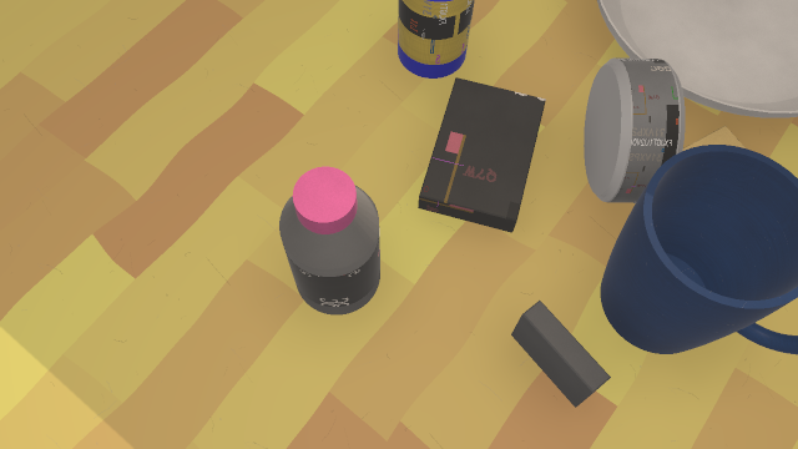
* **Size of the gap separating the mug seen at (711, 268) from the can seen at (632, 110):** 0.9 cm
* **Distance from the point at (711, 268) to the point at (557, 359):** 11.7 cm
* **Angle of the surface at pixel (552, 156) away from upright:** 90 deg
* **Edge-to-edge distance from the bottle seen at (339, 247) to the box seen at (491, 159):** 4.0 cm
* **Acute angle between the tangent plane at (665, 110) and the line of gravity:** 73 deg
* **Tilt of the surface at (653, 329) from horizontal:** 85 deg
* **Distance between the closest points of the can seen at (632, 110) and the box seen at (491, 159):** 2.6 cm
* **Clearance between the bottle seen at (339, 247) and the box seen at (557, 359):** 8.3 cm
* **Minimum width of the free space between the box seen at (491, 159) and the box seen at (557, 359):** 5.7 cm
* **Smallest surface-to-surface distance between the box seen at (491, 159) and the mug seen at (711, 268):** 5.7 cm
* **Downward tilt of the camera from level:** 65 deg
